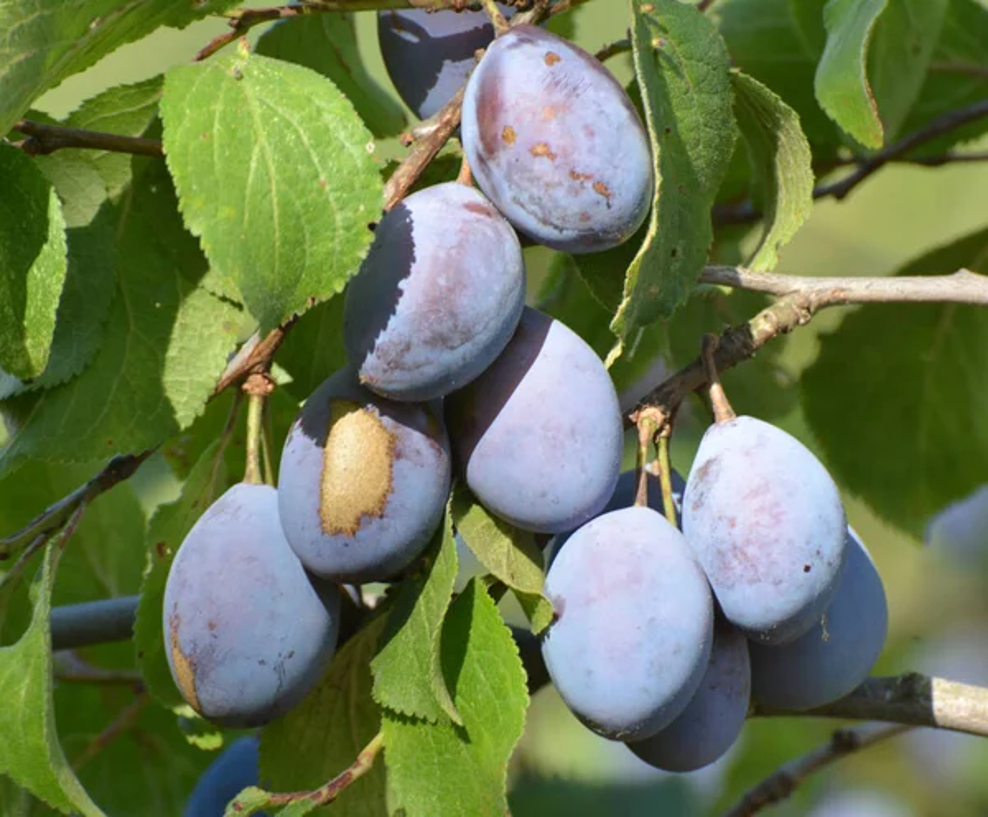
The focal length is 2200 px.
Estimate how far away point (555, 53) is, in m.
0.395
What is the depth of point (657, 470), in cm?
43.5
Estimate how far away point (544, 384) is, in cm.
40.0
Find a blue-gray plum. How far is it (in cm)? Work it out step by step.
Position in the image: (246, 613)
Opposite edges: (236, 485), (252, 725)
Span in the image = sqrt((252 - 236)**2 + (725 - 485)**2) = 241 px
Real span ~ 4.5 cm
Distance = focal length * real span / span in the image = 2200 * 4.5 / 241 = 41.1 cm
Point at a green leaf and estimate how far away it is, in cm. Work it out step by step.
Position in the image: (270, 180)
Opposite edges: (221, 61), (323, 298)
Span in the image = sqrt((323 - 221)**2 + (298 - 61)**2) = 258 px
Real span ~ 4.6 cm
Distance = focal length * real span / span in the image = 2200 * 4.6 / 258 = 39.2 cm
